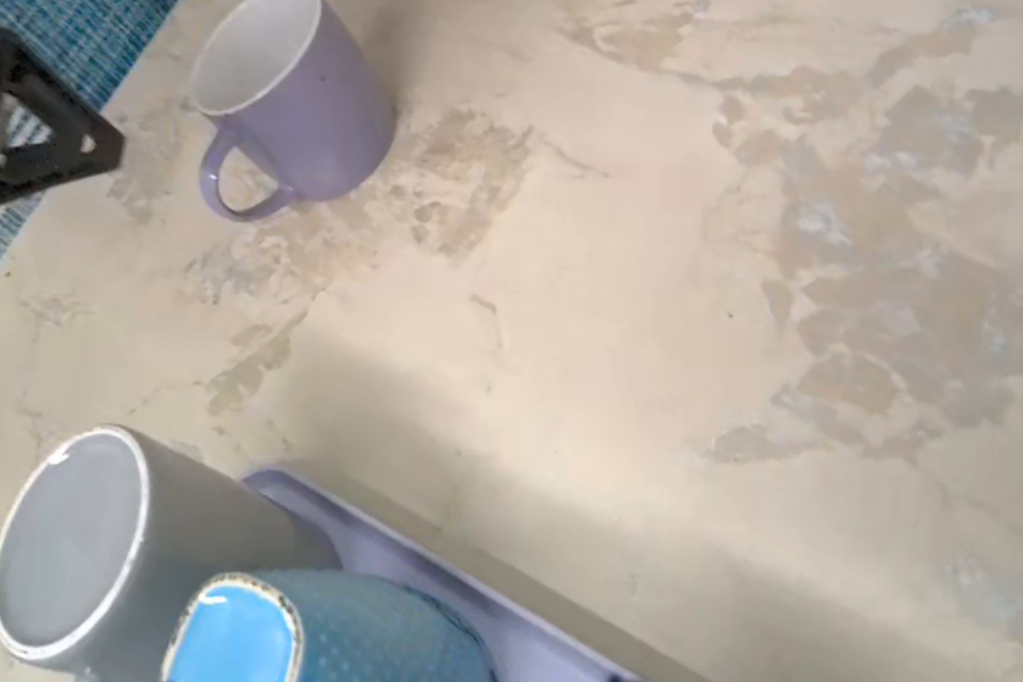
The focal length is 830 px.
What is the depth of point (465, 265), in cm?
40.7
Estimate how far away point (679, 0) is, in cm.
41.7
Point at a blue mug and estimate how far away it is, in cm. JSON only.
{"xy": [332, 669], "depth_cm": 23.1}
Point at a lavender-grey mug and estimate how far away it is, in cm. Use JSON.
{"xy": [283, 84], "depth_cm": 41.1}
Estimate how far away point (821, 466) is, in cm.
28.1
